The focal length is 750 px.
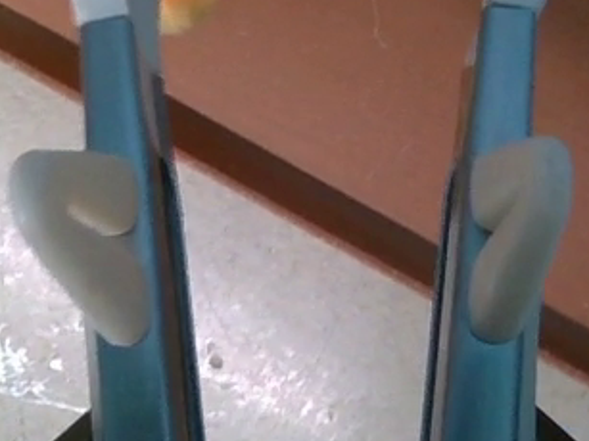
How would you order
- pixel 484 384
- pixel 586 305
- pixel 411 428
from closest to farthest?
1. pixel 484 384
2. pixel 586 305
3. pixel 411 428

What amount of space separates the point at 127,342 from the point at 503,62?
51mm

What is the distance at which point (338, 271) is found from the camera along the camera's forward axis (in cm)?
20.7

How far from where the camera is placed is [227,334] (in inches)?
8.55

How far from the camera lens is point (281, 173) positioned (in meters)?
0.197

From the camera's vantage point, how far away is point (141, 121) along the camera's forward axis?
8.6 centimetres

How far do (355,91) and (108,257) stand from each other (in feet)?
0.401

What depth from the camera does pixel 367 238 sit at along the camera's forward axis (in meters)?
0.196

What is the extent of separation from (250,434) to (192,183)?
7.8 centimetres

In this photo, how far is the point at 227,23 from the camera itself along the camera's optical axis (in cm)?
18.8

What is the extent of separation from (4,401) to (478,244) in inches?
7.73

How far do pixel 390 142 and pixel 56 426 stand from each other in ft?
0.442

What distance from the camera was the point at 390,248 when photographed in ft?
0.646

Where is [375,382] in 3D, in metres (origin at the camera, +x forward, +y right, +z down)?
(0.216, 0.023, 0.046)

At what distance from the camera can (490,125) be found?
0.081 m

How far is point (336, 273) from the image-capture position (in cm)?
20.8

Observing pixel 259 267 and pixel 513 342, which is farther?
pixel 259 267

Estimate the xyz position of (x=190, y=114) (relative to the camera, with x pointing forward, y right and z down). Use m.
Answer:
(0.197, -0.027, -0.028)

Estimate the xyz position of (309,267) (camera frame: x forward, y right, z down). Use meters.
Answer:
(0.208, 0.004, 0.013)

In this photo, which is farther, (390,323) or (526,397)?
(390,323)

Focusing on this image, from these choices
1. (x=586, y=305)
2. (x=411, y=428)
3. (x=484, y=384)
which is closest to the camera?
(x=484, y=384)

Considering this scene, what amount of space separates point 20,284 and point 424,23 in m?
0.136
